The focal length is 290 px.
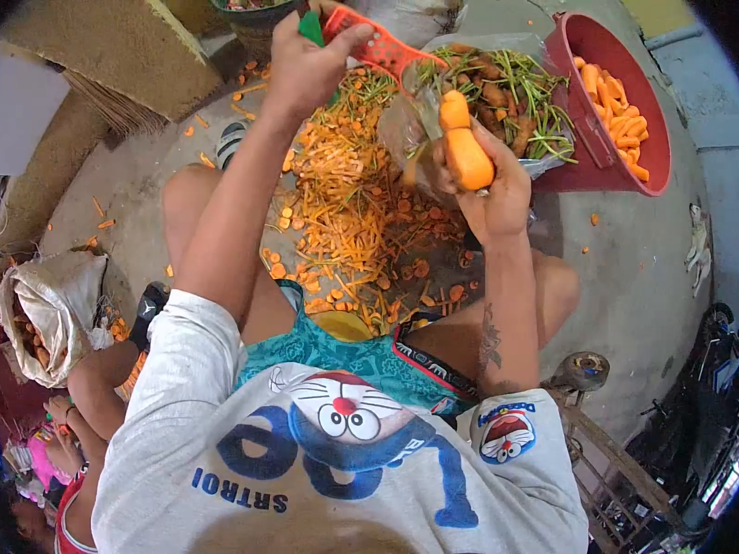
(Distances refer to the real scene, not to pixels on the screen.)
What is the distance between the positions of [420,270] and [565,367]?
0.770m

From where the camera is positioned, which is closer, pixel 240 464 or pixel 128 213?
pixel 240 464

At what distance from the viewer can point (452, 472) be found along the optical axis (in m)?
0.199

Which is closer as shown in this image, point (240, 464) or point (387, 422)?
point (240, 464)

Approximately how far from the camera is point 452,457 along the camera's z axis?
0.218 m

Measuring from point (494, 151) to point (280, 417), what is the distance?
0.306 metres

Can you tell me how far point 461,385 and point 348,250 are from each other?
522mm

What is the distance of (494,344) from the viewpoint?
31.8 centimetres

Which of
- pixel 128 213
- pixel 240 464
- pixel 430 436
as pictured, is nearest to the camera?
pixel 240 464

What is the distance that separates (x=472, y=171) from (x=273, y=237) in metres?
0.678

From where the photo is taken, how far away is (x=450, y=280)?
87.6 cm

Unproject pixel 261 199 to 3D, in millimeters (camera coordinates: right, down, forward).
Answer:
(-100, -74, 246)

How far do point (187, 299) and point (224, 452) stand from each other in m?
0.155

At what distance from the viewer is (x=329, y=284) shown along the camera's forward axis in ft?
2.744

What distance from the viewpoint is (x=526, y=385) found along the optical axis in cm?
30.7

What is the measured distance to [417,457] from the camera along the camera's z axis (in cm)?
21.5

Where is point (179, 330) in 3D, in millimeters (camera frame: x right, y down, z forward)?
(-177, 50, 220)

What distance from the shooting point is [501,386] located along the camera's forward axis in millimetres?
319

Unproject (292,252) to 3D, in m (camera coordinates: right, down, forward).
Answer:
(-0.225, -0.071, 0.805)

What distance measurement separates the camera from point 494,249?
281mm

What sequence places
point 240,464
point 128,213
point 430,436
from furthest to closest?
point 128,213, point 430,436, point 240,464

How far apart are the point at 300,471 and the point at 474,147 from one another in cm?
31.4
